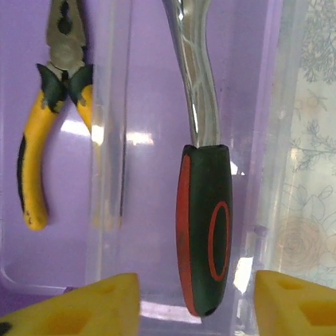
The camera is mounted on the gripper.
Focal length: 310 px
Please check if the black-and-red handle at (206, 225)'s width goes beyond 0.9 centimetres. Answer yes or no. yes
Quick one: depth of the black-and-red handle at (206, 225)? 104 millimetres
